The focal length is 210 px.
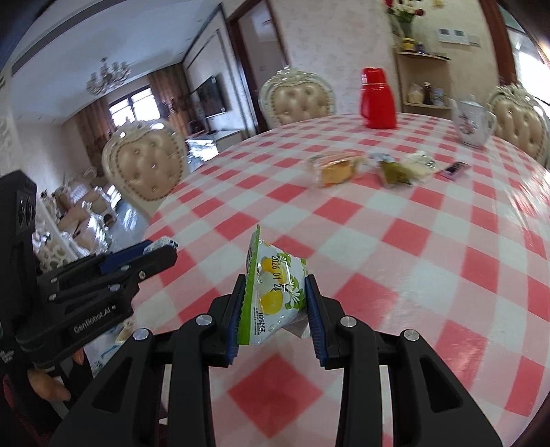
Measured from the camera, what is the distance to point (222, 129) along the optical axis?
142.69 inches

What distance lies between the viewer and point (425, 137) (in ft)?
1.670

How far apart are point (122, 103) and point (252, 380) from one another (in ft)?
18.857

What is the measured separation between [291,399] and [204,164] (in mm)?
719

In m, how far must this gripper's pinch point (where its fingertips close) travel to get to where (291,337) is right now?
0.073

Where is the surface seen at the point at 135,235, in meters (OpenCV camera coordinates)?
(-1.691, 0.086, 2.161)

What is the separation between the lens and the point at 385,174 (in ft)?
1.062

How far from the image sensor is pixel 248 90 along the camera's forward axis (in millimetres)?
2318

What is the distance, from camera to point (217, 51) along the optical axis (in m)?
2.256

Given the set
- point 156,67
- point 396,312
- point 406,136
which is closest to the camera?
point 396,312

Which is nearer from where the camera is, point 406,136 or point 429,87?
point 406,136

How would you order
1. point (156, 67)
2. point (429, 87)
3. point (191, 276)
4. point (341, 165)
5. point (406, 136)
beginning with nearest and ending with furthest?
point (191, 276) < point (341, 165) < point (406, 136) < point (429, 87) < point (156, 67)

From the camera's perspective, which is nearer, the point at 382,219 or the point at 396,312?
the point at 396,312

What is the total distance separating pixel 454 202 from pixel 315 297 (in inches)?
12.69

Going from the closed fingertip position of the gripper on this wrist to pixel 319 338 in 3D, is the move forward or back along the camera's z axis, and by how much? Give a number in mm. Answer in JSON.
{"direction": "back", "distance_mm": 57}

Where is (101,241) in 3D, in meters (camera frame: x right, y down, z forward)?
(-2.051, 0.152, 1.861)

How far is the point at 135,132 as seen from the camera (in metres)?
0.921

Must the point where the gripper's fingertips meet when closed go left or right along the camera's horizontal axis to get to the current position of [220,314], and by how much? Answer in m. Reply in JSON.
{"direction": "left", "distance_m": 0.025}

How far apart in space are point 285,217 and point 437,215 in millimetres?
233

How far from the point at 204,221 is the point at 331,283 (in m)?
0.254

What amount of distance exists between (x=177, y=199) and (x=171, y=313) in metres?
0.345

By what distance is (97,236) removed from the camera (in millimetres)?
1807

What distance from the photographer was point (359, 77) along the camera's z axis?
1124mm

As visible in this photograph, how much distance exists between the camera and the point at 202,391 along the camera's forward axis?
0.042 meters

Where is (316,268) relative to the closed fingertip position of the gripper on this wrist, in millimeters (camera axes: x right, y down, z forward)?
(43, 7, 98)

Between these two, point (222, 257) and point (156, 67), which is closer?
point (222, 257)

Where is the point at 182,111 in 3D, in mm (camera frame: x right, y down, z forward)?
(-2300, -2881, 4297)
